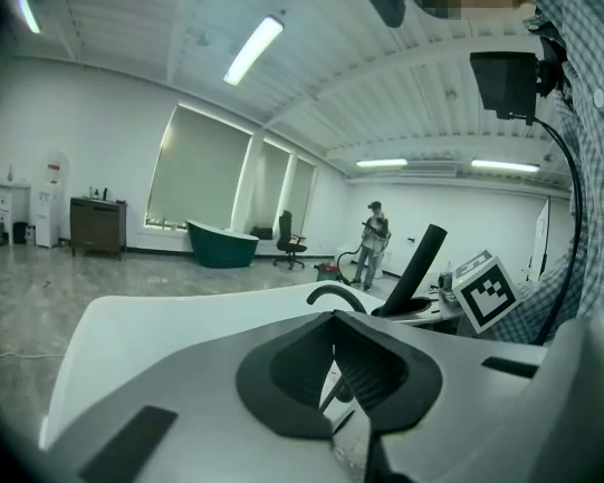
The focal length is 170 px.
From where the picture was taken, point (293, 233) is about 17 feet away.
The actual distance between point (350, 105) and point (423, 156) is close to 8 feet.
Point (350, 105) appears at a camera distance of 8 feet.
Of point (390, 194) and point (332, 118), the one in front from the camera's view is point (332, 118).
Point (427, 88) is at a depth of 5 feet.
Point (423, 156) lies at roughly 11 feet from the camera.
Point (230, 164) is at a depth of 12 feet.
